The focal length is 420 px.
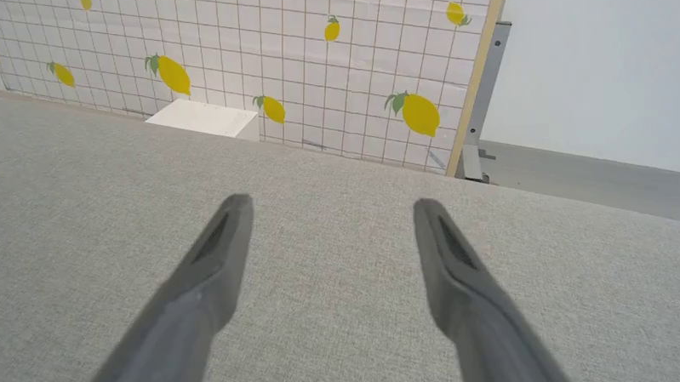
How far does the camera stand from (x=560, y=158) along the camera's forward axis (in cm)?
109.1

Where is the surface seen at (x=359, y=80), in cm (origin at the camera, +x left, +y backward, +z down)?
(-4.3, -89.1, -23.7)

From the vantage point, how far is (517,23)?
0.932m

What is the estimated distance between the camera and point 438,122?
905 mm

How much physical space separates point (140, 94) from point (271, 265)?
0.931m

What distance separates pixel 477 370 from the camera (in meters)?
0.072

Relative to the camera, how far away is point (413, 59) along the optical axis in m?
0.841

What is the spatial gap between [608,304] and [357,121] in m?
0.707

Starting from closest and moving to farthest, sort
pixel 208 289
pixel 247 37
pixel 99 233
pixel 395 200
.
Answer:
pixel 208 289 < pixel 99 233 < pixel 395 200 < pixel 247 37

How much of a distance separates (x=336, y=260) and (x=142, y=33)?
0.890 m

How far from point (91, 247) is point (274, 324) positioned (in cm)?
14.9

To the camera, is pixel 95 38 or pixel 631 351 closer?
pixel 631 351

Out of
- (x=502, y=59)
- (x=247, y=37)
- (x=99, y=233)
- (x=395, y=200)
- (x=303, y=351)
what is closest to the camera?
(x=303, y=351)

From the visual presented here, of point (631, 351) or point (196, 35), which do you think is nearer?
point (631, 351)

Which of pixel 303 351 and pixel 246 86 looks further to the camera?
pixel 246 86

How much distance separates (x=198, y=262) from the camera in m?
0.092

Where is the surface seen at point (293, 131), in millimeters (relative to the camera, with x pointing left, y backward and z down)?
(111, -1002, -144)

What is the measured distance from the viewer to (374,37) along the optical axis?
83.3cm

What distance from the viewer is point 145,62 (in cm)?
98.4

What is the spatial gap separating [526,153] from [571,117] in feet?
0.444

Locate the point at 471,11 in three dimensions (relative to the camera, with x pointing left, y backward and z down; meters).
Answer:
(-0.243, -0.769, -0.332)

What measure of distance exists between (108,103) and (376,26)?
29.27 inches

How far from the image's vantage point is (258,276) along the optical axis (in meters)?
0.286
